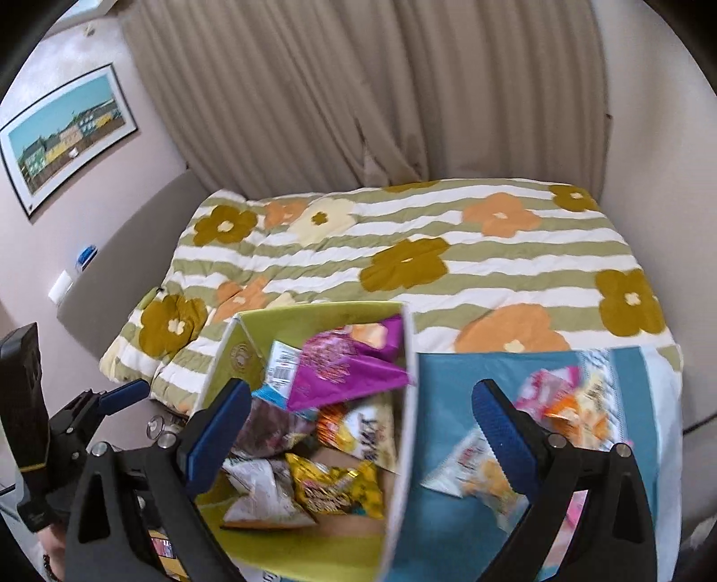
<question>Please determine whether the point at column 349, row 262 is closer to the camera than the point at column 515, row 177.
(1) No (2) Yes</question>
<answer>(2) Yes</answer>
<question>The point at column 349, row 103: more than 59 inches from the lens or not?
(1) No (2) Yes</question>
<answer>(1) No</answer>
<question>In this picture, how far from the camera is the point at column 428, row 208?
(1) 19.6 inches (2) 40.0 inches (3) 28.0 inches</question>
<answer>(2) 40.0 inches</answer>
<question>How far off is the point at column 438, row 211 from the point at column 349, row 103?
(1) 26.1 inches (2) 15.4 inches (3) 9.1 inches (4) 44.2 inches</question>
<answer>(1) 26.1 inches</answer>
